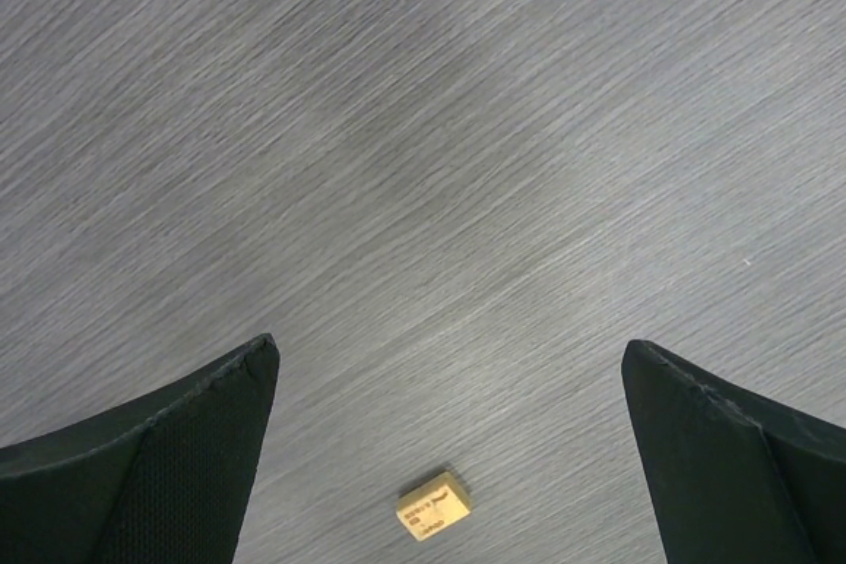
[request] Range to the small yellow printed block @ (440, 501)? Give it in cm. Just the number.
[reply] 28.7
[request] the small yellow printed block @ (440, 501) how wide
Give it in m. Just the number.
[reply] 0.024
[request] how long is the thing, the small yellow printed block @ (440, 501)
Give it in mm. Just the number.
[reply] 35
